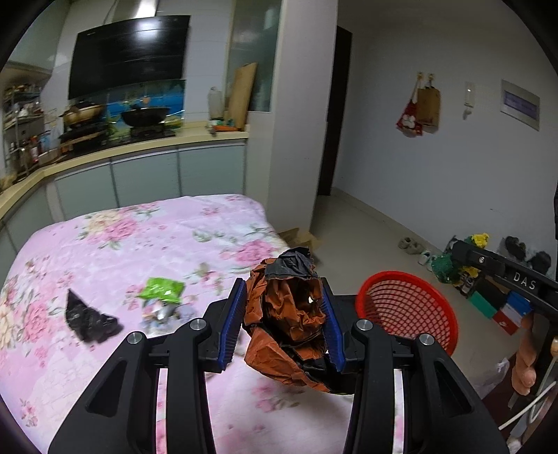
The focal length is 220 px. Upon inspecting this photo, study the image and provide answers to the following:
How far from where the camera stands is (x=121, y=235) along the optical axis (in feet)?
1.136

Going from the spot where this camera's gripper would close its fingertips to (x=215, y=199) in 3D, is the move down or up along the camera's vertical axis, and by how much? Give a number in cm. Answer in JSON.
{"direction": "up", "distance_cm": 11.6}

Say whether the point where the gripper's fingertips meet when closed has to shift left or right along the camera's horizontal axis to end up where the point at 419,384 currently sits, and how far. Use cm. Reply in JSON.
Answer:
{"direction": "right", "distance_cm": 4.5}

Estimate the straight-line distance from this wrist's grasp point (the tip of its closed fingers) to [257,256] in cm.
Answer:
22.0

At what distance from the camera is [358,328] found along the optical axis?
2.76 inches

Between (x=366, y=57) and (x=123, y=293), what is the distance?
8.365ft

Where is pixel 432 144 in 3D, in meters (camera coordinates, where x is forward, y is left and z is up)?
(1.363, -1.304, 0.745)

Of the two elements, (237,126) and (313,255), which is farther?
(313,255)

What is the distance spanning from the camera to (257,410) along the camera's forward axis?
149mm

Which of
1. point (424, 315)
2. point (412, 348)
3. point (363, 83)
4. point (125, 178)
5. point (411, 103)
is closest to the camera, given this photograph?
point (412, 348)

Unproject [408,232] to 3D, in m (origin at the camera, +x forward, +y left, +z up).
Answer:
(1.795, -1.246, -0.006)

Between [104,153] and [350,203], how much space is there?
91.60 inches

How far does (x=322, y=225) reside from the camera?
1.868 m

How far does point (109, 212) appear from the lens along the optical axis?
1.322 feet

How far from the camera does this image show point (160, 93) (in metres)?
1.109

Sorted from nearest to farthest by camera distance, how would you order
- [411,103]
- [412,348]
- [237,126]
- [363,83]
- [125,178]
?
[412,348], [125,178], [237,126], [411,103], [363,83]

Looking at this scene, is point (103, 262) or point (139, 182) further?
point (139, 182)

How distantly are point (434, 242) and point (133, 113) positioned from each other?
2406 mm

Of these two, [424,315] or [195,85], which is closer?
[424,315]

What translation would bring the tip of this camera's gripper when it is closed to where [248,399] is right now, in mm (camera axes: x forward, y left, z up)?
(29, 28, -126)

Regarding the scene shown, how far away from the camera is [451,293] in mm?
1184

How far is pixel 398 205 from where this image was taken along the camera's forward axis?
1.850m

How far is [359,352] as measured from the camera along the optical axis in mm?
62

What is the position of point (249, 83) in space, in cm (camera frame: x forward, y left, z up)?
(93.9, 15.4, 78.5)

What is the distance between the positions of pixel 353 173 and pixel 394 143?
2.071ft

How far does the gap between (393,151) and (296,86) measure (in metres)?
1.363

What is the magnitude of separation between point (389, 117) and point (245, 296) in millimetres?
2170
